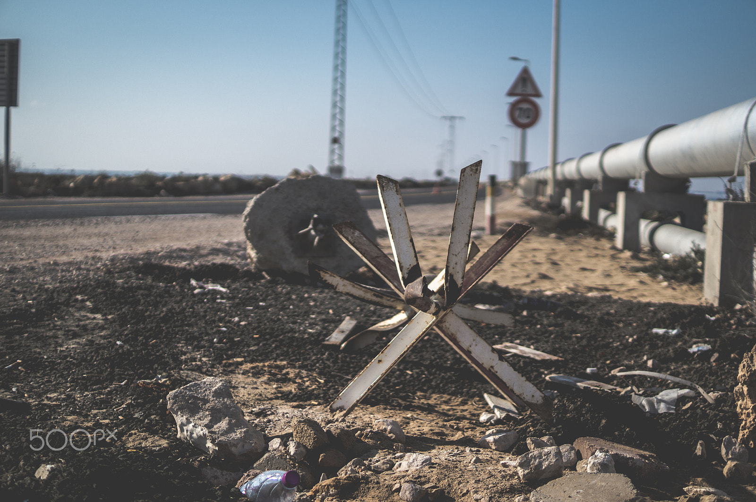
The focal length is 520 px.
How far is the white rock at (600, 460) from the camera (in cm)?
212.3
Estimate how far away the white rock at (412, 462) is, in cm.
222.5
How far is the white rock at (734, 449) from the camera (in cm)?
229.5
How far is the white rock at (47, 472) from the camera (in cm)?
199.0
